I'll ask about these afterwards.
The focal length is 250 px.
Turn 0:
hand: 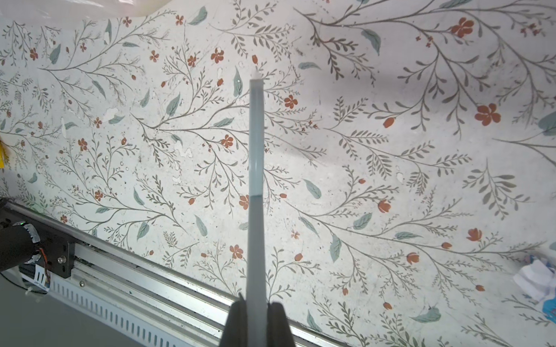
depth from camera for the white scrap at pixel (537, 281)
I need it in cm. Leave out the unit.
23.0
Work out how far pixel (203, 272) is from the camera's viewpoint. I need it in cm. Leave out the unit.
33.3
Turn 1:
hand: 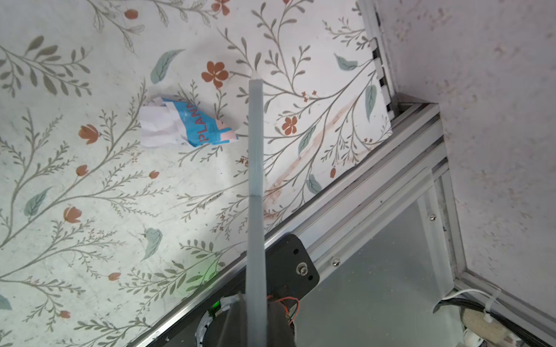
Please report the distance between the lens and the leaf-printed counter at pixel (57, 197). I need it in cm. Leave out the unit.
16.3
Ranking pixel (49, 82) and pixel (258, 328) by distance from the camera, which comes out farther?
pixel (49, 82)
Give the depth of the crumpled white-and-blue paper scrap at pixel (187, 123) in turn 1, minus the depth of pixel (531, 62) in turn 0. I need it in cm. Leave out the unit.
-5.5
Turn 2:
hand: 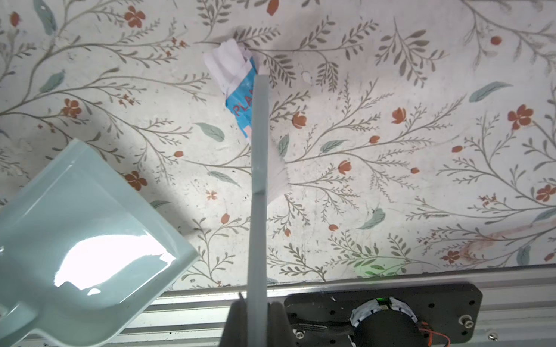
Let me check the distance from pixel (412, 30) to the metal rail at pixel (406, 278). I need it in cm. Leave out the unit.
21.7
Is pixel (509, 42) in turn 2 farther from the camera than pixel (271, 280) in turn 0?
nope
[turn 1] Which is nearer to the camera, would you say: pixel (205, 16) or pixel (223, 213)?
pixel (205, 16)
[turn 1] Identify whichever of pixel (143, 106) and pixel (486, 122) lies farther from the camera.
pixel (486, 122)
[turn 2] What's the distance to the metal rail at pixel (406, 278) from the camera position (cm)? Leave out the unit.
26.9
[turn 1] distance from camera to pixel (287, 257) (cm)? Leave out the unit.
25.1
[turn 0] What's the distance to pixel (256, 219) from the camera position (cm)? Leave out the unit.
12.2
